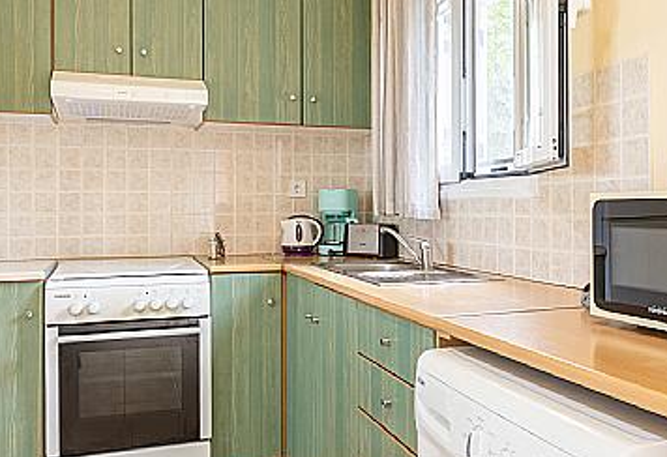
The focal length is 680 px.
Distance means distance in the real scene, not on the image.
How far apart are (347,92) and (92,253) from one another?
1.39m

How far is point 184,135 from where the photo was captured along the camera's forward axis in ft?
10.6

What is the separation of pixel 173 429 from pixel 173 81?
1429 mm

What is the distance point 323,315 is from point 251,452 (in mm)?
850

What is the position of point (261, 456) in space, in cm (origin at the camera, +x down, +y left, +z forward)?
(95, 30, 281)

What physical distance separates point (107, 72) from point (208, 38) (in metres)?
0.45

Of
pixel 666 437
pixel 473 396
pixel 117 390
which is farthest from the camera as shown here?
pixel 117 390

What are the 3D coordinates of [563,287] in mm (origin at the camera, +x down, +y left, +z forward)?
(173, -674, 1982)

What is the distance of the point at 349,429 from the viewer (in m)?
2.07

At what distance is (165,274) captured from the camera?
2.61 meters

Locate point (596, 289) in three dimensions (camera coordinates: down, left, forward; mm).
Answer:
(126, -544, 1395)

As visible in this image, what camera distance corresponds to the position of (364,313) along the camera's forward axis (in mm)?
1916

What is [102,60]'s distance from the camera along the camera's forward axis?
2791 mm

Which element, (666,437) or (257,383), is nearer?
(666,437)

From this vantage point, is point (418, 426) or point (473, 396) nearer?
point (473, 396)

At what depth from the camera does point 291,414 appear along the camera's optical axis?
9.14ft

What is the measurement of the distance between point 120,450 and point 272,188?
4.61 feet

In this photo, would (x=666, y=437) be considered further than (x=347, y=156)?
No

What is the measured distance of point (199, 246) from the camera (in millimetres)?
3265

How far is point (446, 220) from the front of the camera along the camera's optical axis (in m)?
2.75

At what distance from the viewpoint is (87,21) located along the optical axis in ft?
9.07

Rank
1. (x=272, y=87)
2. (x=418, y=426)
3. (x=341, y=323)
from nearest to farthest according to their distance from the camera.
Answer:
(x=418, y=426) < (x=341, y=323) < (x=272, y=87)

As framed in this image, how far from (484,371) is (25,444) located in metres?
1.95
